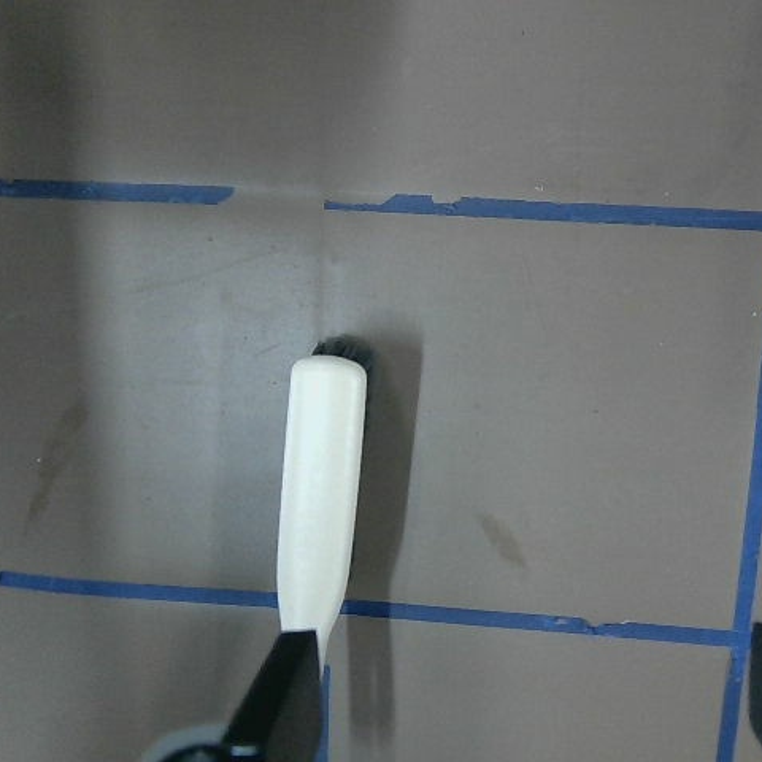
**How much left-right adjustment before the fingers are lined up with the brush handle near (x=329, y=384)? No need to be exact.**
0.08 m left.

**The brush handle near (x=329, y=384): how far in front of the fingers, along the direction the hand points? No need to be exact.**
0.21 m.

